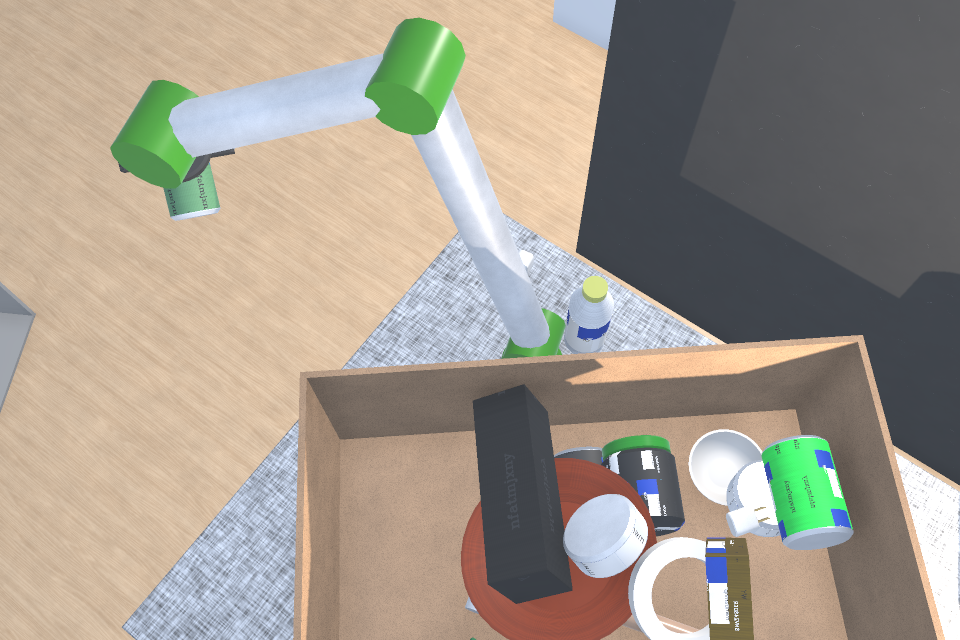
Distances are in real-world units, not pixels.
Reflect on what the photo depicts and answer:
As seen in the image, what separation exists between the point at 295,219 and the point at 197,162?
4.105ft

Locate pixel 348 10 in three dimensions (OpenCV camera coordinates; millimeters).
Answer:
(-346, -814, 2322)

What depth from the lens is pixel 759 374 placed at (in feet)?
3.31

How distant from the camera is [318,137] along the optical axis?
215.1 centimetres

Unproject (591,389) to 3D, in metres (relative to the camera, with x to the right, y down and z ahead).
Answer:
(0.129, 0.080, 1.019)

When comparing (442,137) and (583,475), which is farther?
(583,475)

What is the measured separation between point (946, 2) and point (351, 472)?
2.914ft

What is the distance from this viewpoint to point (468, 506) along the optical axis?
1.09 meters

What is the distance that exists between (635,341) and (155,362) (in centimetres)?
116.5

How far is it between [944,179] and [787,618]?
0.62 m

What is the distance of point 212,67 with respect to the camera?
225.0cm

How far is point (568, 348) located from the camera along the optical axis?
3.858 feet

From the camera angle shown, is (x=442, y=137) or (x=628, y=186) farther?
(x=628, y=186)

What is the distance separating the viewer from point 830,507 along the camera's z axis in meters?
0.94

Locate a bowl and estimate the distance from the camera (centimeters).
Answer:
[720, 461], 110.3 centimeters

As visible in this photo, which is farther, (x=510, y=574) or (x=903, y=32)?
(x=903, y=32)

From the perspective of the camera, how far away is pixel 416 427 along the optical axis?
1104 millimetres

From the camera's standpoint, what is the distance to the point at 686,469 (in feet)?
3.62

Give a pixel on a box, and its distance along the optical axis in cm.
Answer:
[519, 497], 90.6 cm
